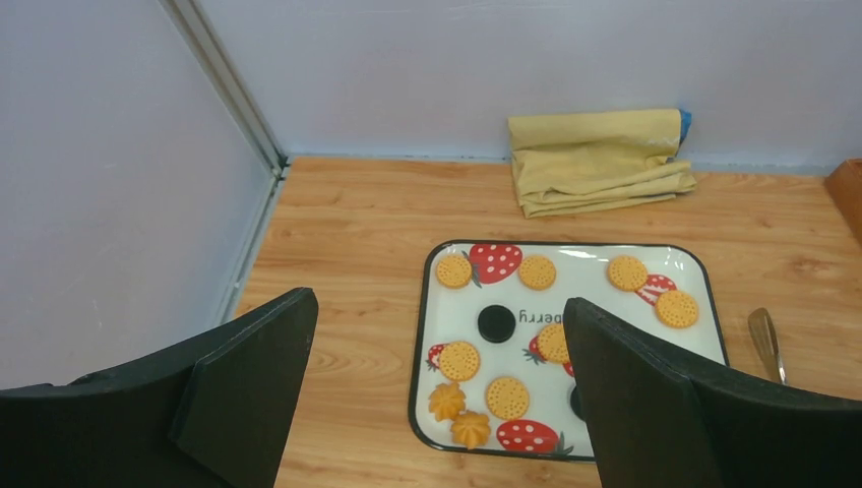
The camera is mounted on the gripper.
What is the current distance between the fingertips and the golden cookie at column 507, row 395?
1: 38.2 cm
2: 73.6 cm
1
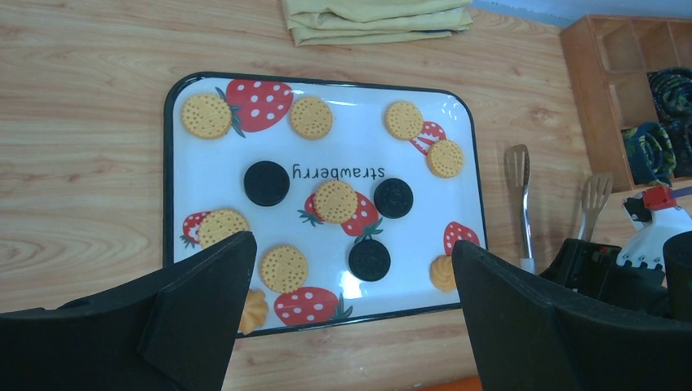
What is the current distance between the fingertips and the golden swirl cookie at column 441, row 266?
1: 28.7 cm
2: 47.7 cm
1
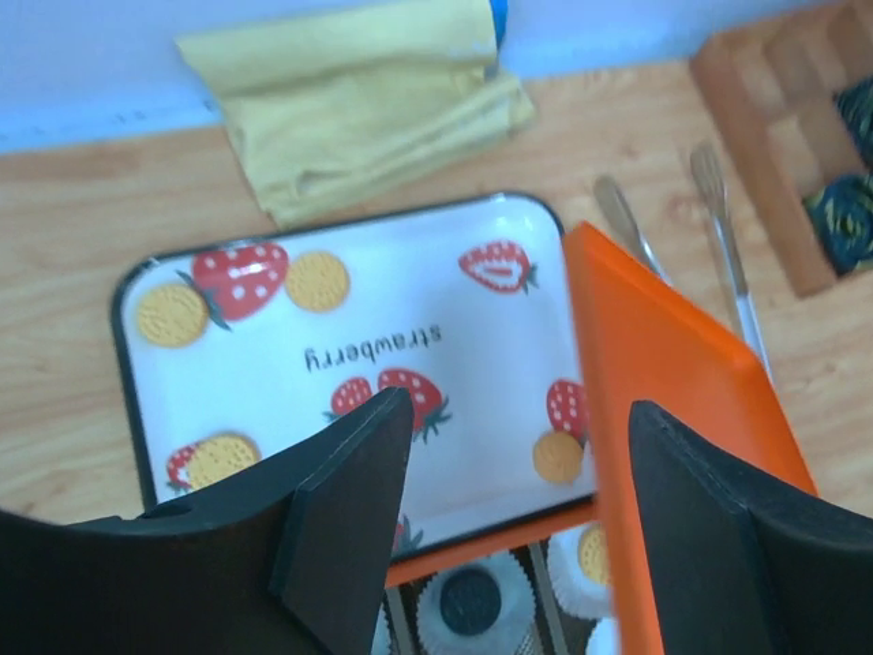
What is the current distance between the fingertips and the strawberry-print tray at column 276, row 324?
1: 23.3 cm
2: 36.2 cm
2
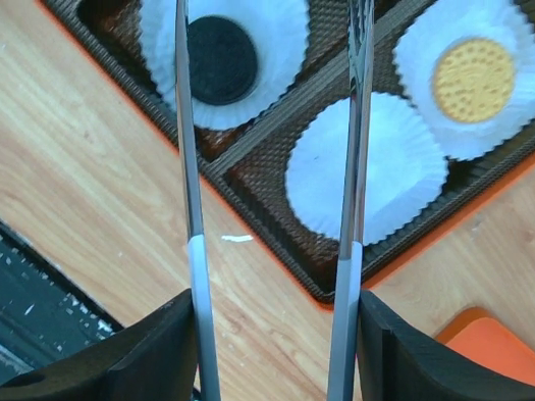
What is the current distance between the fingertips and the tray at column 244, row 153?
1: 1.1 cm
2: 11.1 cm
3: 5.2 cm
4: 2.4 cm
2
